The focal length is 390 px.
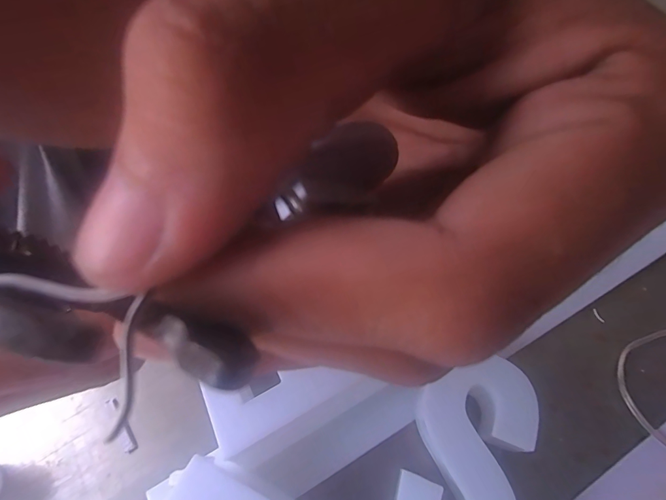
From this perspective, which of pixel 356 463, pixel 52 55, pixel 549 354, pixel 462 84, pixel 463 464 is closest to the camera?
pixel 462 84

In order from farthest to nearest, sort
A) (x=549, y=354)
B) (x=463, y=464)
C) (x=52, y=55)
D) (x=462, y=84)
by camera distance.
(x=549, y=354) > (x=463, y=464) > (x=52, y=55) > (x=462, y=84)

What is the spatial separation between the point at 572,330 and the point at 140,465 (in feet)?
1.002

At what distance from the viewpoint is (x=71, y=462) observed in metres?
0.262

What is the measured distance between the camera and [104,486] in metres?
0.253

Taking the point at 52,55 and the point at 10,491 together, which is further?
the point at 10,491

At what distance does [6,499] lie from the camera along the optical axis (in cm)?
25.6

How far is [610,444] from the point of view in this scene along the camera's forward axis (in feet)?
0.786

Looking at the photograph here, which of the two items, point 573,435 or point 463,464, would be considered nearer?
point 463,464

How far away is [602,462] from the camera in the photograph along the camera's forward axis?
23.9cm

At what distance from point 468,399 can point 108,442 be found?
0.229m

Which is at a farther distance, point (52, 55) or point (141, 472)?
point (141, 472)

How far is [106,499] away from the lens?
0.819 ft

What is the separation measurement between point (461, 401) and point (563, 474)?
0.368 feet

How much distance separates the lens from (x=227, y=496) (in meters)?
0.203

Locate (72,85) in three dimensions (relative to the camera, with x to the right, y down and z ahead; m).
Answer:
(-0.073, -0.046, 0.117)

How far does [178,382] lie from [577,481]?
0.276m

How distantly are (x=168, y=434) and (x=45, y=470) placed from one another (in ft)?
0.245

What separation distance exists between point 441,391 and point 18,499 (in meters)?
0.264

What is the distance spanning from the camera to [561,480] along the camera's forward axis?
0.250m

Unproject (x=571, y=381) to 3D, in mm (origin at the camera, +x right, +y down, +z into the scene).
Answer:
(170, 93, 262)

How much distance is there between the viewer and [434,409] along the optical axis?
21.8 cm

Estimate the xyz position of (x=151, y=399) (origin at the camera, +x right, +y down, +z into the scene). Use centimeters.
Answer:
(-12.0, 10.0, 27.5)
